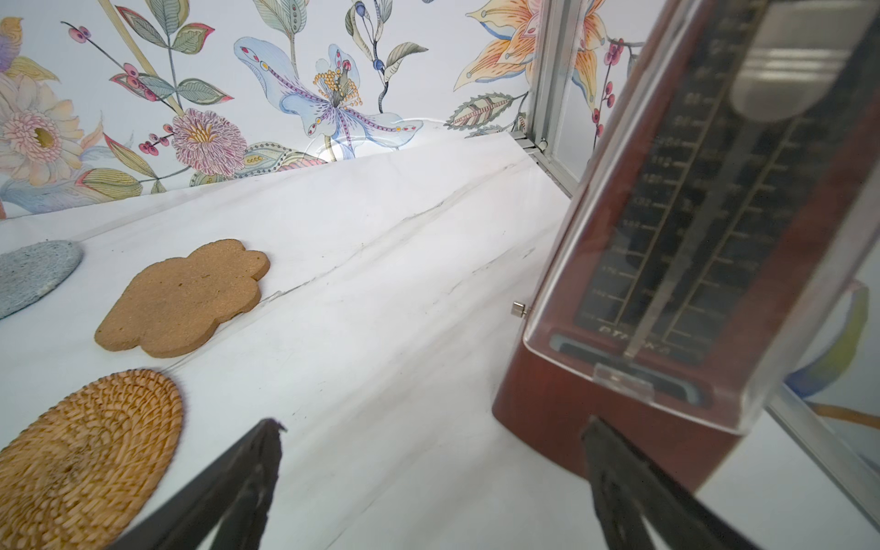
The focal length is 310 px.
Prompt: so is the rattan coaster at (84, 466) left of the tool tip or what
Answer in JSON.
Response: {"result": true}

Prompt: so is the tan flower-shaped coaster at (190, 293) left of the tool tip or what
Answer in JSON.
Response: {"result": true}

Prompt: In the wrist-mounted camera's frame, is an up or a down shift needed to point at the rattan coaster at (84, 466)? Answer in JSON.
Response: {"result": "down"}

